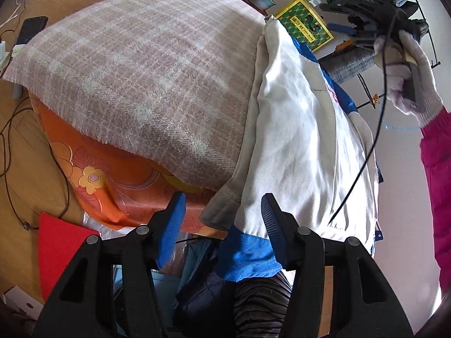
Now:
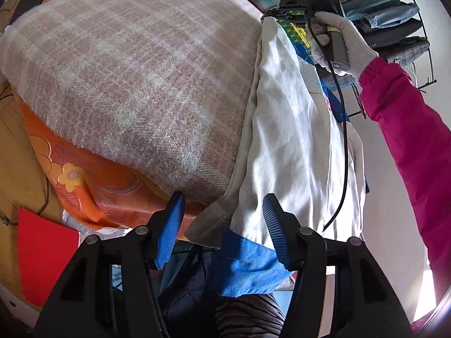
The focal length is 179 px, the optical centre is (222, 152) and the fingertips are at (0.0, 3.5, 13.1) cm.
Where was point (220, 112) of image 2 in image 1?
[224, 107]
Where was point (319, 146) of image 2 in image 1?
[324, 140]
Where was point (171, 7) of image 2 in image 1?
[172, 18]
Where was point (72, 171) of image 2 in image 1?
[92, 174]
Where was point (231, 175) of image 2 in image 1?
[237, 160]
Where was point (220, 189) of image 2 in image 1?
[228, 172]
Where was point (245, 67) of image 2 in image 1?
[245, 66]
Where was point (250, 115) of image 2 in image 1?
[253, 109]
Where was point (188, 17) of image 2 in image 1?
[189, 26]
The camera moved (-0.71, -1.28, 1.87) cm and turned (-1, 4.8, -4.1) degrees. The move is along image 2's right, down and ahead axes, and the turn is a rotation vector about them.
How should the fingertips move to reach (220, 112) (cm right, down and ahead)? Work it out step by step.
Same point in image 1: (224, 107)
Lens distortion: small
Without the rotation = (224, 107) rotated by (1, -4.8, 4.1) degrees = (212, 103)
Parallax in y = 103 - 112 = -9 px, too small to triangulate
Estimated depth ≈ 14.1 cm
Right of the camera = (x - centre x) × depth / focal length = (220 - 222) × 14.1 / 179 = -0.2 cm
Down from the camera = (y - centre y) × depth / focal length = (112 - 152) × 14.1 / 179 = -3.2 cm
Offset = (right, down, depth) - fingertips = (-0.2, -3.2, 14.1) - (0.0, 3.5, 13.1) = (-0.2, -6.7, 1.0) cm
Between the fingers? no
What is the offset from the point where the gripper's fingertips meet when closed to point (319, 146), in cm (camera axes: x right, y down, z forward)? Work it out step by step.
Same point in image 1: (324, 140)
Lens distortion: too large to triangulate
Estimated depth ≈ 22.9 cm
Right of the camera ≈ 13.9 cm
Down from the camera ≈ -0.9 cm
Offset = (right, down, depth) - fingertips = (13.9, -0.9, 22.9) - (0.0, 3.5, 13.1) = (13.9, -4.4, 9.8) cm
Between the fingers? no
